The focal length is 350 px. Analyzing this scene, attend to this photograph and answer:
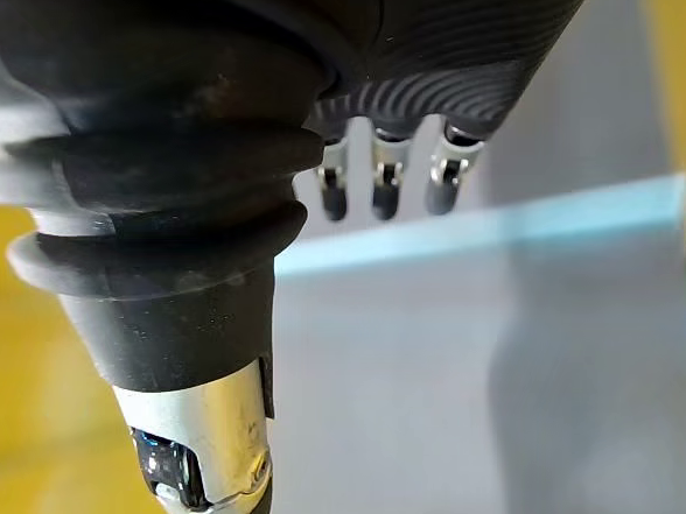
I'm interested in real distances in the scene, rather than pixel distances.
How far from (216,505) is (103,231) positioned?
0.249 ft

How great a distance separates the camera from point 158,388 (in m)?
0.076

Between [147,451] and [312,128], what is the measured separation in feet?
0.307

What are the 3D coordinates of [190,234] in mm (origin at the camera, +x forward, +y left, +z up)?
(61, 26, 4)

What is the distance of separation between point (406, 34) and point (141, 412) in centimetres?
9.6

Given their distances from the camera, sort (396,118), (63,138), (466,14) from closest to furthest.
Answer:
(63,138) < (466,14) < (396,118)

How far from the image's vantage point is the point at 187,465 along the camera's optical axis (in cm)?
8.6

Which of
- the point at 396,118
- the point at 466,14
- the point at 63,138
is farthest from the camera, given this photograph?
the point at 396,118

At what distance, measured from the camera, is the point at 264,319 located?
0.263 feet

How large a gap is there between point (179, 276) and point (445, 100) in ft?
0.252

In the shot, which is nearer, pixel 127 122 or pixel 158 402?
pixel 127 122

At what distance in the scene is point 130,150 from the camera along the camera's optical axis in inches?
1.92

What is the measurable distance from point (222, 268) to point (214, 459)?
0.056 meters

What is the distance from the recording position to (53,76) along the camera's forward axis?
38mm

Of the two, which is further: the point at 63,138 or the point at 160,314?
the point at 160,314

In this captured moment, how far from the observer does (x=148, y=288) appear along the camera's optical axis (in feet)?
0.192

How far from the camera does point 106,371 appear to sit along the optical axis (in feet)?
0.240

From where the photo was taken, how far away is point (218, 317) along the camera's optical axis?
0.072 m

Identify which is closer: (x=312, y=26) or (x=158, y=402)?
(x=312, y=26)

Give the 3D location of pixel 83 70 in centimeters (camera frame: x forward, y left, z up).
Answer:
(3.9, 2.9, 2.1)

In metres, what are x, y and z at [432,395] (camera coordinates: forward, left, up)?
(0.588, -0.149, -0.232)

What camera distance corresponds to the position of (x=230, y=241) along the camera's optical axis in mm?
63

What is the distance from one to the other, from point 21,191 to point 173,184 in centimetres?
1.9
